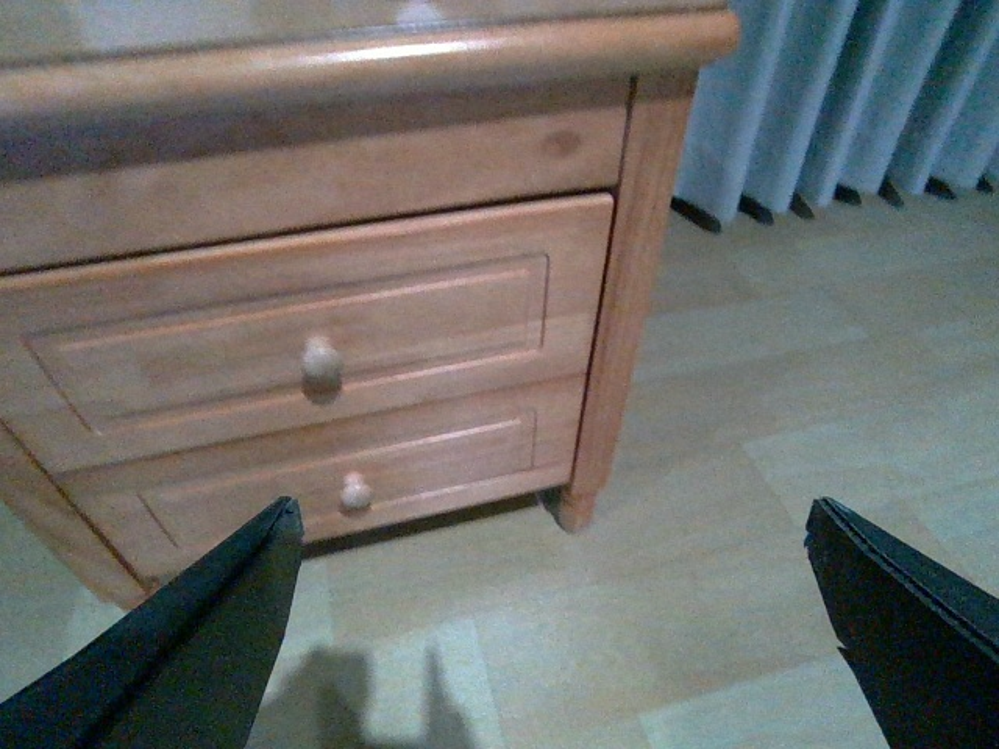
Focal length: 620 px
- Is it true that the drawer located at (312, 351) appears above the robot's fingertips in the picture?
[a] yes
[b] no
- [a] yes
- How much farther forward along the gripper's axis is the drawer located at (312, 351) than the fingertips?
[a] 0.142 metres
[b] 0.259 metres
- [b] 0.259 metres
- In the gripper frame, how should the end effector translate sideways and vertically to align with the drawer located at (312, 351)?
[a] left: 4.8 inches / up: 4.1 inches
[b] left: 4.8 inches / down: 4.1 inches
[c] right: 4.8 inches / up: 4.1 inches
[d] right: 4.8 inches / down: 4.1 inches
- [b] left: 4.8 inches / down: 4.1 inches
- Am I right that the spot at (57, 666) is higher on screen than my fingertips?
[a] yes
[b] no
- [b] no
